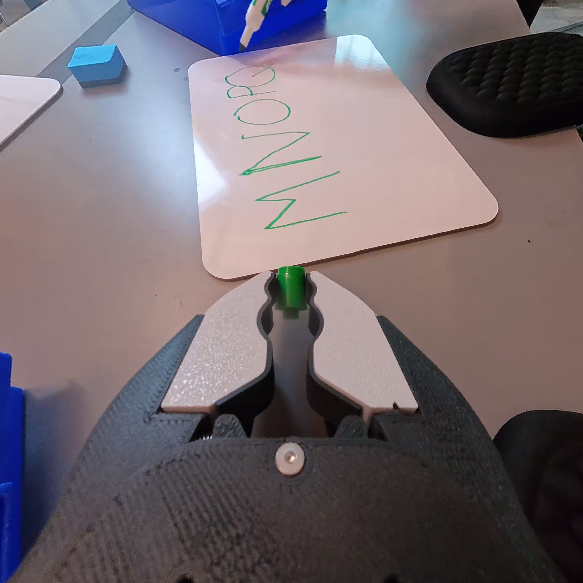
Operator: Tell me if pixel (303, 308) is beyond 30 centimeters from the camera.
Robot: No.
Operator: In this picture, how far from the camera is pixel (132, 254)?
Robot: 18.8 centimeters.
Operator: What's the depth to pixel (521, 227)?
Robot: 18.1 centimeters.
